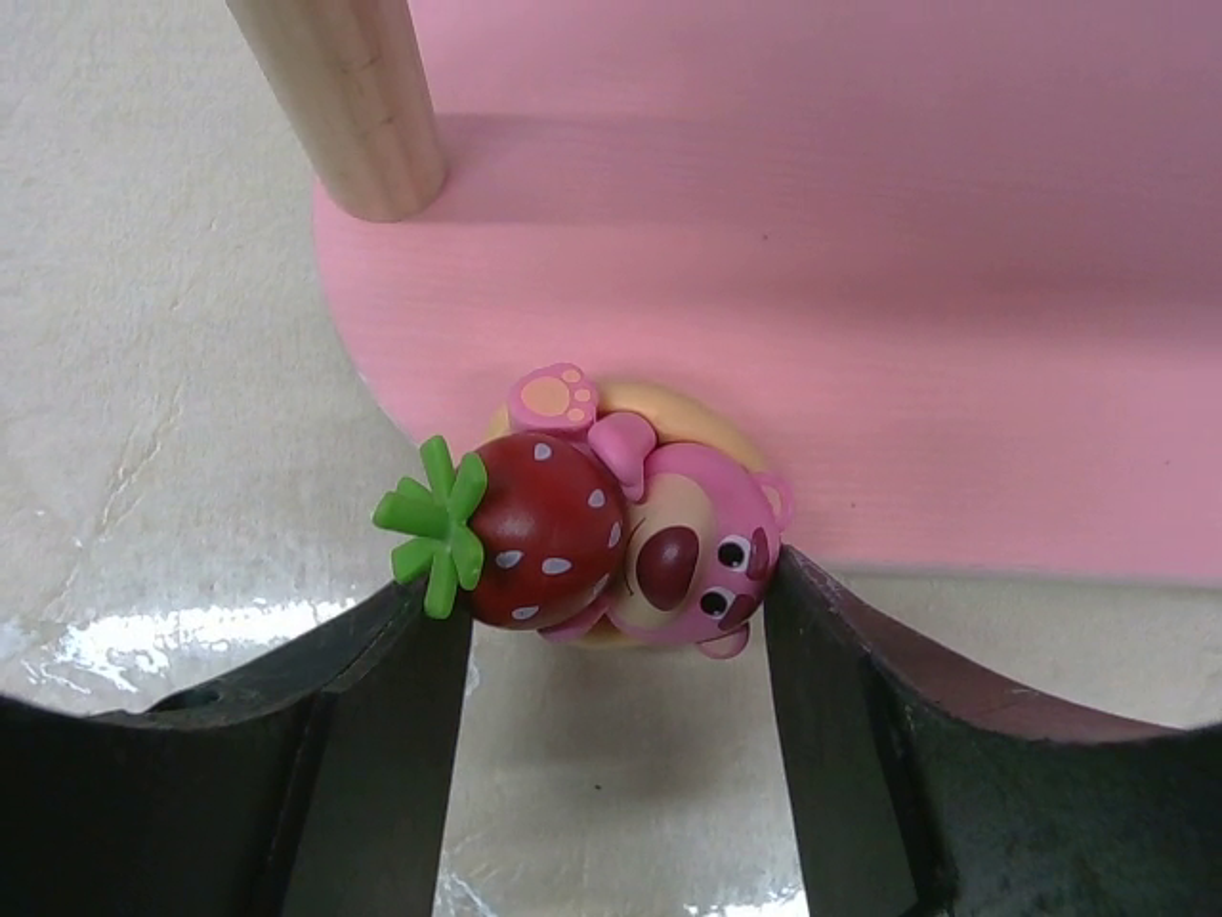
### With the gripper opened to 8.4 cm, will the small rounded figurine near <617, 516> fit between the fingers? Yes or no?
Yes

